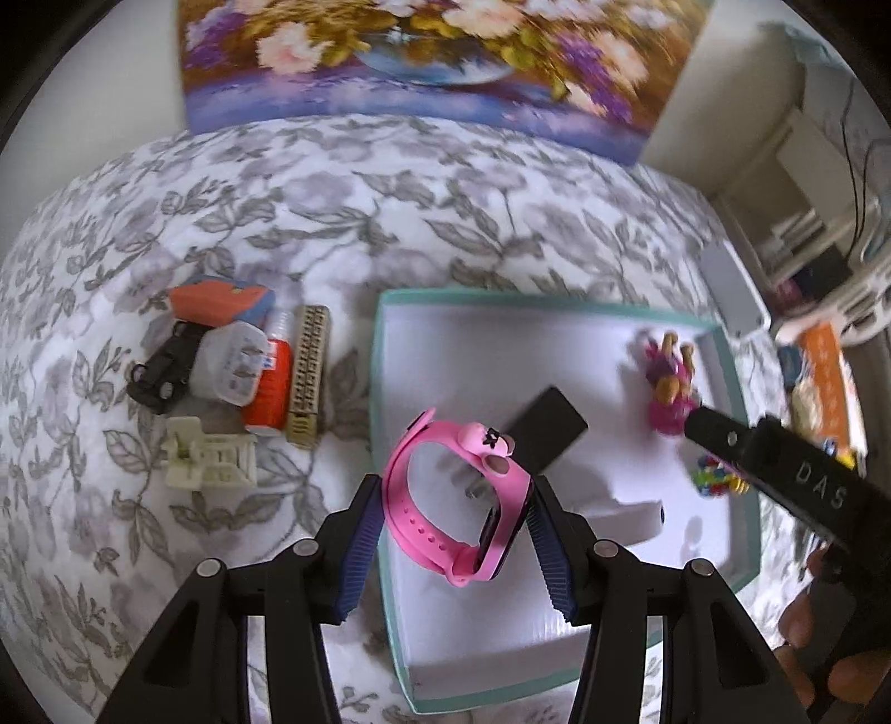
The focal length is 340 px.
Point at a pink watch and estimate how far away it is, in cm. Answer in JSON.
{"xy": [474, 443], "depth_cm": 10.5}
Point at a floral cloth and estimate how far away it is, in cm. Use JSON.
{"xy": [335, 212], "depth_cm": 22.9}
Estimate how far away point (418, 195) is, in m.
0.245
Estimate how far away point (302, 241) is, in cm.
21.6
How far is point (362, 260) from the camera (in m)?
0.218
